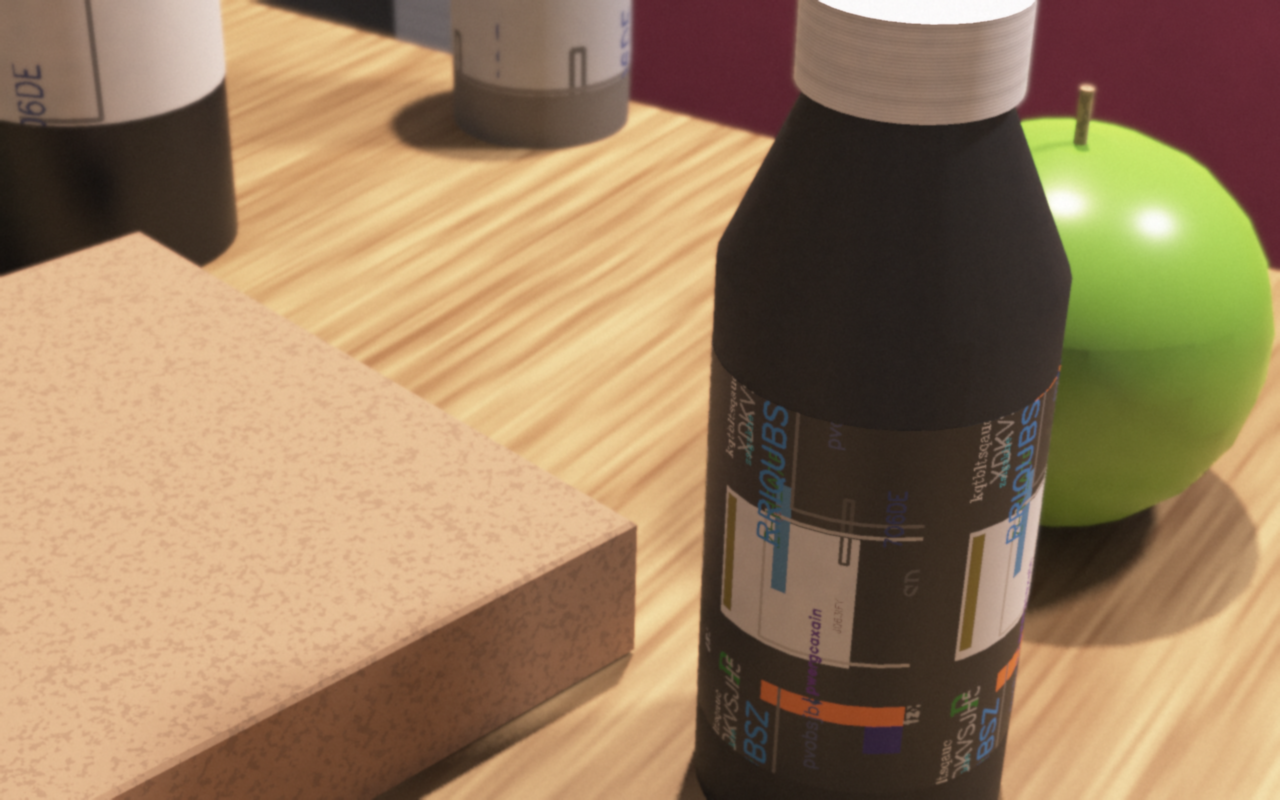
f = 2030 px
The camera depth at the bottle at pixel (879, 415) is 26.0 cm.
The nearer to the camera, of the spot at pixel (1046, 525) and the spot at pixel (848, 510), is the spot at pixel (848, 510).
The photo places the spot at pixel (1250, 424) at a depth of 41.5 cm.
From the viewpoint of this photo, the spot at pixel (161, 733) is 28.2 cm away.
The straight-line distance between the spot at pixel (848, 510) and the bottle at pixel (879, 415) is 1.5 cm.
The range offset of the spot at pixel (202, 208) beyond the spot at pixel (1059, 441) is 11.8 cm.
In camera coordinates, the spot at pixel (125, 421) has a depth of 35.4 cm.
